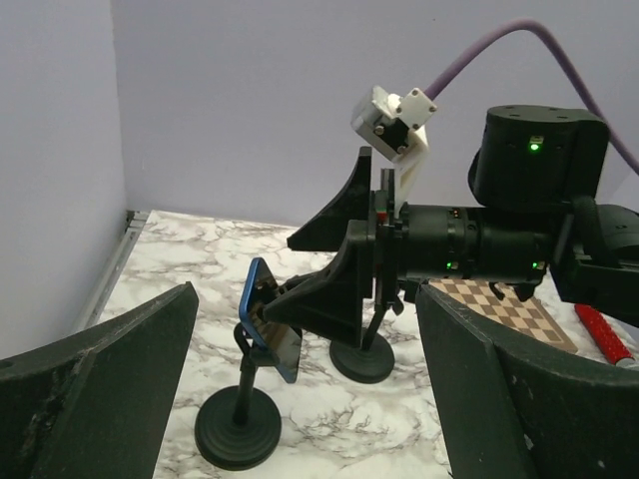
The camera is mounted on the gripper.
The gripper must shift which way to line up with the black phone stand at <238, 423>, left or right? Left.
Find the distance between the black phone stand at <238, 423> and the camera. 19.8 inches.
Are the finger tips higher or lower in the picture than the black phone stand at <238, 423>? Higher.
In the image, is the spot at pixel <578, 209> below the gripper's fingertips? No.
